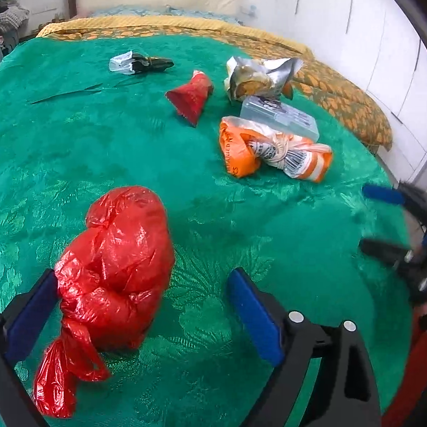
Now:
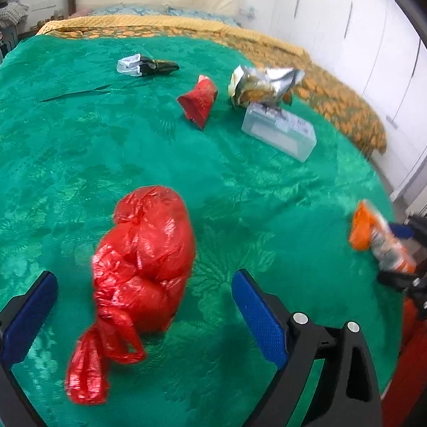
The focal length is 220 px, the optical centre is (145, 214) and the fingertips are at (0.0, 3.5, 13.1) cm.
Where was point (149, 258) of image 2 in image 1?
[114, 268]
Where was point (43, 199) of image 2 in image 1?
[23, 202]
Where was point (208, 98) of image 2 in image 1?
[201, 93]
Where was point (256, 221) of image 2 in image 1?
[251, 223]
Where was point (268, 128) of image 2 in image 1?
[266, 122]
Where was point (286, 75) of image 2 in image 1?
[284, 65]
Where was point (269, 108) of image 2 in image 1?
[267, 101]
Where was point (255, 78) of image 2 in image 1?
[250, 69]
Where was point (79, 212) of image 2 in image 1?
[58, 215]
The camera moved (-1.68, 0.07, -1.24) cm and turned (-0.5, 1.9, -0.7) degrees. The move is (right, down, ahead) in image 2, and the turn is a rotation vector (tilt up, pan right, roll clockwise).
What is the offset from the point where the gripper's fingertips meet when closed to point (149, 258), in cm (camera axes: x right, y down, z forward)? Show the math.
Same point in image 1: (114, 268)
Lens distortion: small
Without the rotation = (114, 268) rotated by (0.5, -1.9, 0.7) degrees = (106, 266)
Parallax in x = 106 − 149 = -43 px
Pixels from centre = 106 − 145 = -39 px
Depth = (focal length × move right − pixels from centre × move ahead) / parallax = (220 × (-1.68) − (-39) × (-1.24)) / (-43) = (-369.6 − 48.36) / (-43) = -417.96 / (-43) = 9.7 cm
Right of the camera = (x − centre x) × depth / focal length = (149 − 145) × 9.7 / 220 = 0.2 cm
Down from the camera = (y − centre y) × depth / focal length = (258 − 214) × 9.7 / 220 = 1.9 cm
From the fingertips = (right, down, depth) − fingertips = (0.2, 1.9, 9.7) − (0.0, 3.5, 13.1) = (0.2, -1.6, -3.4) cm
Between the fingers? no
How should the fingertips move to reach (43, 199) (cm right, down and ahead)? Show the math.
Same point in image 1: (23, 202)
Lens distortion: too large to triangulate
Depth ≈ 15.1 cm
Right of the camera ≈ -7.6 cm
Down from the camera ≈ -1.1 cm
From the fingertips = (right, down, depth) − fingertips = (-7.6, -1.1, 15.1) − (0.0, 3.5, 13.1) = (-7.6, -4.6, 2.0) cm
Between the fingers? no
